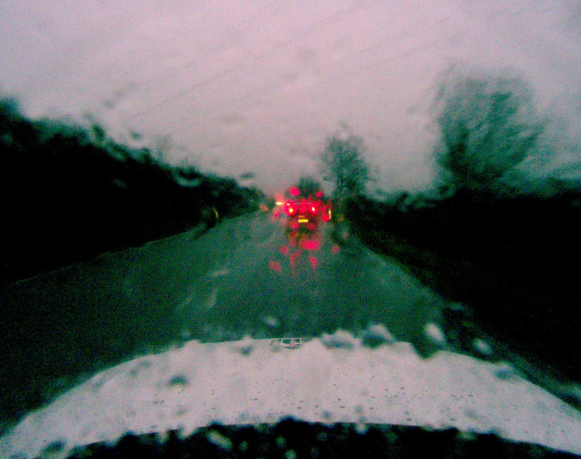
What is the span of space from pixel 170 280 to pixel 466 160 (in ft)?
41.9

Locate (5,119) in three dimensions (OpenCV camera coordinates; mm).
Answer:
(-10980, -4216, 13983)

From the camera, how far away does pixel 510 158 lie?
45.2 feet

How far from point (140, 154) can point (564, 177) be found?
948 inches

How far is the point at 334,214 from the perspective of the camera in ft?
95.3

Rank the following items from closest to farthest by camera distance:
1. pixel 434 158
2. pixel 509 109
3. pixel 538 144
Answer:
1. pixel 538 144
2. pixel 509 109
3. pixel 434 158

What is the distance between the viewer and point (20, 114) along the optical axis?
46.0 feet

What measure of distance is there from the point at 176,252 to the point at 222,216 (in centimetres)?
1760

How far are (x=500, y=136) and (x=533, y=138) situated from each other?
1.11m

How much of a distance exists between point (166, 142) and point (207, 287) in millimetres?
25542

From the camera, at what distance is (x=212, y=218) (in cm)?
2911

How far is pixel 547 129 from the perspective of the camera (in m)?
14.4

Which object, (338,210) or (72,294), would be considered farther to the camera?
(338,210)

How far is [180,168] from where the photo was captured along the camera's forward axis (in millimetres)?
36259

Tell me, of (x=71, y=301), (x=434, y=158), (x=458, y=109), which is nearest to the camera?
(x=71, y=301)

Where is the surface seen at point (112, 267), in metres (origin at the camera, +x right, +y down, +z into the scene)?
(-4.47, 0.91, 9.36)

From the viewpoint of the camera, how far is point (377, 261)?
9468 mm

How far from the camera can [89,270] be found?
28.8 feet

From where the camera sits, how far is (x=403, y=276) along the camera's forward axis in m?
7.36

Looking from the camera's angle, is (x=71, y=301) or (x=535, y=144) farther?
(x=535, y=144)

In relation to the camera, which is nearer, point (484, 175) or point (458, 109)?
point (484, 175)

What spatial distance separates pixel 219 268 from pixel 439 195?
39.8 ft

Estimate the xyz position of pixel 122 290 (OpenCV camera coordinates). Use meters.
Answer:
(-2.94, 1.04, 6.57)
